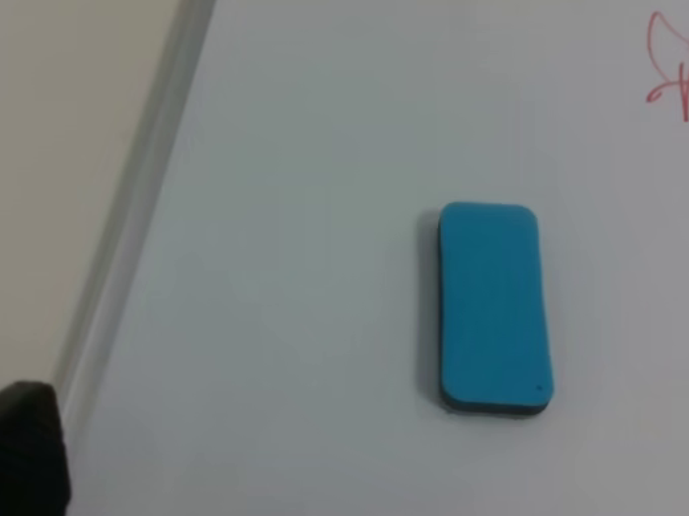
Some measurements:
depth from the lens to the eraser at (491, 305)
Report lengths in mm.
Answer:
about 368 mm
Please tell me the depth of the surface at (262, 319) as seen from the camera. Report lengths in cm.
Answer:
about 37.1 cm
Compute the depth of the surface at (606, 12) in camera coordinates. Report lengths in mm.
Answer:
about 498 mm
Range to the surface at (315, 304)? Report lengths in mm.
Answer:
about 378 mm
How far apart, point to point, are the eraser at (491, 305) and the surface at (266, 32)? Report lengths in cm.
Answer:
about 21.6 cm
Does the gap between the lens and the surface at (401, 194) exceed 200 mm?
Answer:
yes
